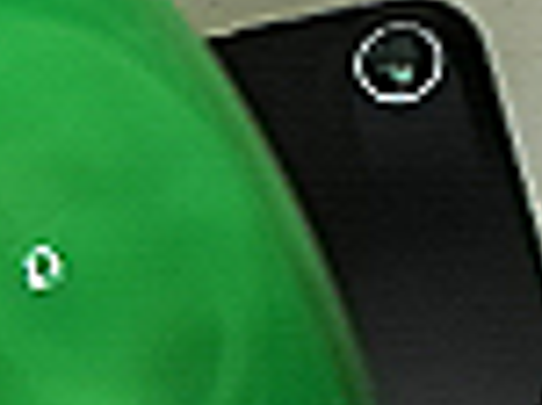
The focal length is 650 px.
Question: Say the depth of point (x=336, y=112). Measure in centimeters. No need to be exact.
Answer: 44 cm, roughly.

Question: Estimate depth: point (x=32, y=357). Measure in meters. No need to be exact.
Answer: Somewhere near 0.17 m.

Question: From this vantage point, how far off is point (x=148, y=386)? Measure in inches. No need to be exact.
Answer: Roughly 7 in.

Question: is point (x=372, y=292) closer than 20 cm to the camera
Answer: no

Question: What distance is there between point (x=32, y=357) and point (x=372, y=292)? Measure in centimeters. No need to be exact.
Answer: 28 cm or so.

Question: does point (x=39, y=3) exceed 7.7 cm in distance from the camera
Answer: yes

